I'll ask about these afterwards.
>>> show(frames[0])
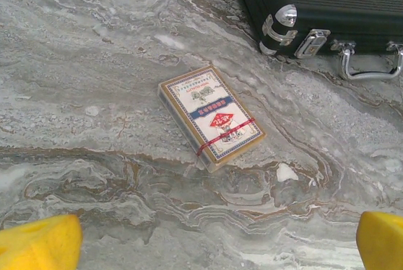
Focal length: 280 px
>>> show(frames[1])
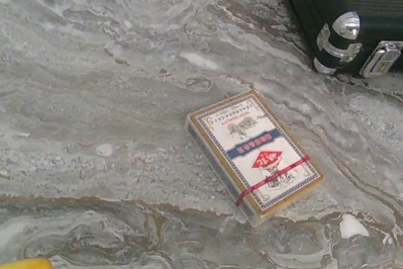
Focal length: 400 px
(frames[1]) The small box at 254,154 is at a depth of 27.2 centimeters.
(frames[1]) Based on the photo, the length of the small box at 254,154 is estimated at 8.9 centimeters.
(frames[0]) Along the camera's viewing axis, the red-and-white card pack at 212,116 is 24.7 centimeters out.
